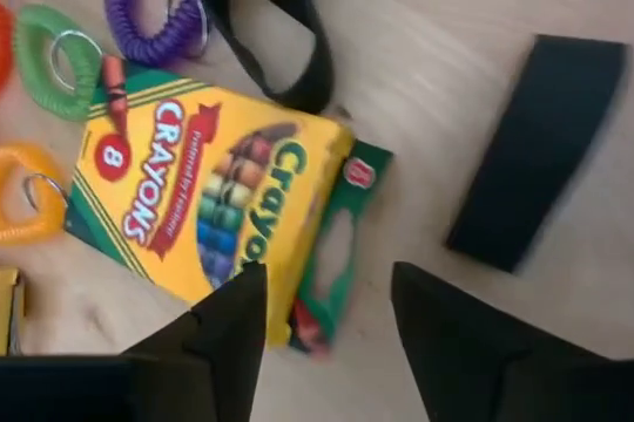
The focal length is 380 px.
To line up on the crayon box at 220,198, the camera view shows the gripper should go up.
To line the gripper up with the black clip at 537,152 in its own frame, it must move 36 millimeters up.
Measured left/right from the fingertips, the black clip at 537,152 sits 53 millimeters to the right.
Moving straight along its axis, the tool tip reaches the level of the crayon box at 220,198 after 27 millimeters.
